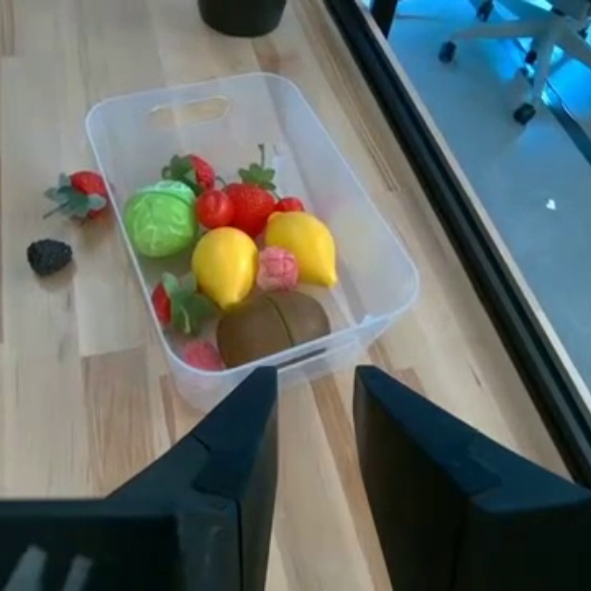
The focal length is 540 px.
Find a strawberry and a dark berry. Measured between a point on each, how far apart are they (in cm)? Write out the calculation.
Strawberry: at (79, 196), depth ≈ 35.3 cm
Dark berry: at (46, 255), depth ≈ 33.5 cm
Offset across the image ≈ 4.3 cm
Depth offset = 35.3 - 33.5 = 1.8 cm
Total distance = sqrt(offset across the image^2 + depth offset^2) = sqrt(4.3^2 + 1.8^2) = 4.7 cm
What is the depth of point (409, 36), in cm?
201.4
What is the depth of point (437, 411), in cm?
8.2
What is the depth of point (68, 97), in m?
0.432
